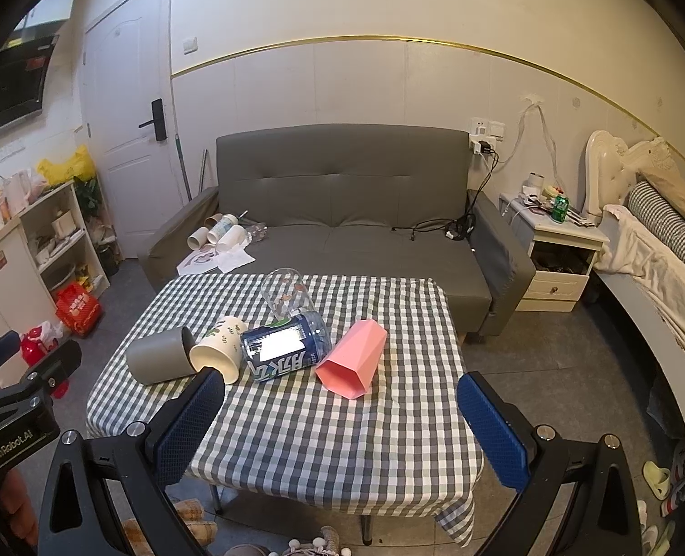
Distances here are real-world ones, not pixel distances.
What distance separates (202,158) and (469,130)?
1.34 m

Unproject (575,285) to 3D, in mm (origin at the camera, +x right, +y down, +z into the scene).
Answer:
(1130, 19, 1008)

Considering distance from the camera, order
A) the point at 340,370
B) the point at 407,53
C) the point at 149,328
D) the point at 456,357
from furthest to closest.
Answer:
the point at 407,53
the point at 149,328
the point at 456,357
the point at 340,370

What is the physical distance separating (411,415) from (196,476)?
0.28 meters

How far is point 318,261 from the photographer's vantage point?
0.99m

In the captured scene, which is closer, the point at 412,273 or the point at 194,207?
the point at 412,273

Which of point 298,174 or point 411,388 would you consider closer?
point 411,388

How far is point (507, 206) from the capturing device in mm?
1103

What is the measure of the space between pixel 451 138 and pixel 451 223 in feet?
1.23

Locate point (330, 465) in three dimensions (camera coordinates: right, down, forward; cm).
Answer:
(-1.3, 20.2, 25.3)

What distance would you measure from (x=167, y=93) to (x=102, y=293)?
53.48 inches

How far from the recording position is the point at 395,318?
447 mm

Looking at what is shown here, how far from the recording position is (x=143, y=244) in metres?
0.90

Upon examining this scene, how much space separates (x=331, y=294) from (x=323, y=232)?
702mm

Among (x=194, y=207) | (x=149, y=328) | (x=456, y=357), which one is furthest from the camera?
(x=194, y=207)

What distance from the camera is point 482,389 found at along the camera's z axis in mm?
88

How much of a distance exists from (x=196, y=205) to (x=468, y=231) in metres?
1.21

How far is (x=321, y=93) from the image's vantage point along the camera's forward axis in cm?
104.9

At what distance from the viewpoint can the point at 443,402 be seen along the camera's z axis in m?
0.31

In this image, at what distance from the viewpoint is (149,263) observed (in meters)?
0.88

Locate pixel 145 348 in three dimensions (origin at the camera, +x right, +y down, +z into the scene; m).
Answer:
(-0.272, 0.094, 0.308)

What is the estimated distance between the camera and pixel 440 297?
486mm
